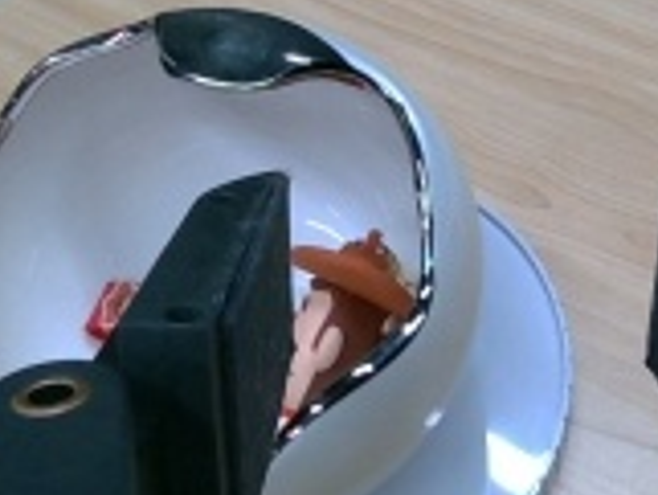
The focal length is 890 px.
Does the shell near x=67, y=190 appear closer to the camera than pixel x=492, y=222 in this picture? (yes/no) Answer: yes
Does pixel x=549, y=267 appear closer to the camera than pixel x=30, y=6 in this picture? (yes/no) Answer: yes
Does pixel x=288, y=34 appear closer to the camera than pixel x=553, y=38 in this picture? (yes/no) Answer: yes
